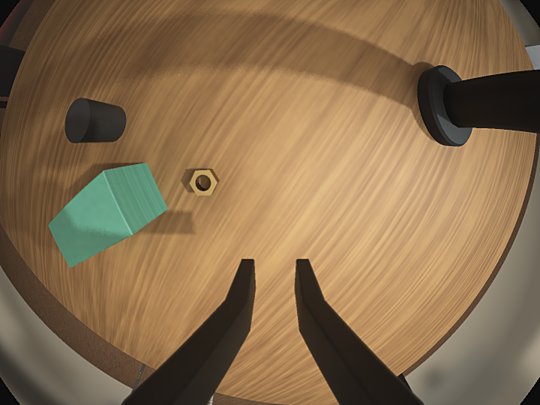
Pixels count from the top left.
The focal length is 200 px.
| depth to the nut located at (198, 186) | 14.9 cm |
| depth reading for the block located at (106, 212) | 9.7 cm |
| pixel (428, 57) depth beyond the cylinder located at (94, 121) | 3.4 cm |
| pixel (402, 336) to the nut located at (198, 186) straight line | 38.3 cm |
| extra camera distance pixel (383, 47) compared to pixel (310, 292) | 5.9 cm |
